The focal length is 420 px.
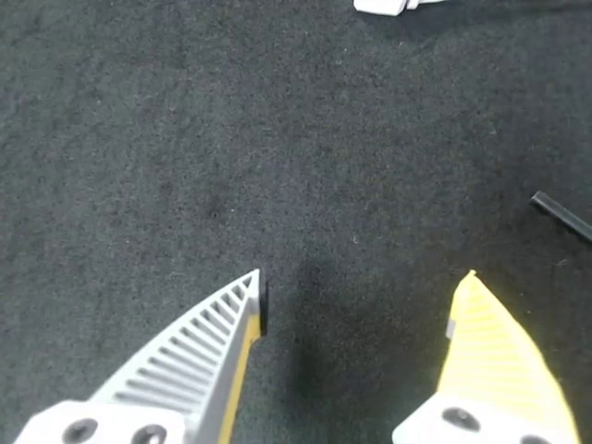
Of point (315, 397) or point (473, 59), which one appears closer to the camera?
point (315, 397)

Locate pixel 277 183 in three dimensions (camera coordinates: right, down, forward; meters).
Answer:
(-0.003, -0.013, 0.161)

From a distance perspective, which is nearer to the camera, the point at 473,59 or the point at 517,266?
the point at 517,266

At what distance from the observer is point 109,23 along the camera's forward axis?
18.0 cm

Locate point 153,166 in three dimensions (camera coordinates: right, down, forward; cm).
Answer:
(-5.1, -1.9, 16.3)

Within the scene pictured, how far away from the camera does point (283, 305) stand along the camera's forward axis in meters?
0.15

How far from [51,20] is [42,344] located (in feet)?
0.44

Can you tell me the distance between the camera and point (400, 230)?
0.512 feet

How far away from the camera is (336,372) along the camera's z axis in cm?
14.4

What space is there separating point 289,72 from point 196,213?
69 millimetres

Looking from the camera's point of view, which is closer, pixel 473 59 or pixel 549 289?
pixel 549 289

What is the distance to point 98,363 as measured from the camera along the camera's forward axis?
5.74 inches

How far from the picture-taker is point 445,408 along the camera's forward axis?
74 mm

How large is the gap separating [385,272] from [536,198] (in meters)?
0.06

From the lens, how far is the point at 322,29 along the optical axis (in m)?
0.18

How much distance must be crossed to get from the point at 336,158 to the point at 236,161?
0.04 metres

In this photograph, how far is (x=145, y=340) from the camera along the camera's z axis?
0.483 ft

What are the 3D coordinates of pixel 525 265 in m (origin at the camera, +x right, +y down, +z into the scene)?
(0.087, 0.017, 0.152)

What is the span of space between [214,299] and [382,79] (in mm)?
114

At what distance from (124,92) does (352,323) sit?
0.13 metres

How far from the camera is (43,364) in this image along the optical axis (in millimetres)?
146
